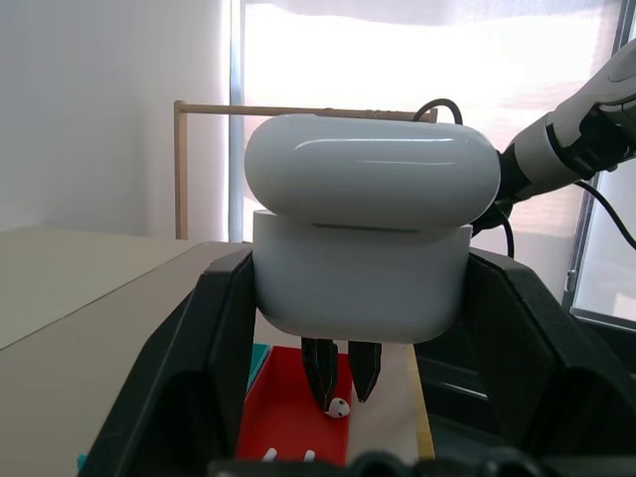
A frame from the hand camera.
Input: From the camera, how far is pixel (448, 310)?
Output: Approximately 3.5 inches.
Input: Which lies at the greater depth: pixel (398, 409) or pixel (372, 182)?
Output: The farther one is pixel (398, 409).
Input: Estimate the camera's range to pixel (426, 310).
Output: Depth: 3.4 inches.
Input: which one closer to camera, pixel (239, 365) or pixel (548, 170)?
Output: Pixel (239, 365) is closer to the camera.
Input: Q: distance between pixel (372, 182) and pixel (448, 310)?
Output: Estimated: 1.4 inches.
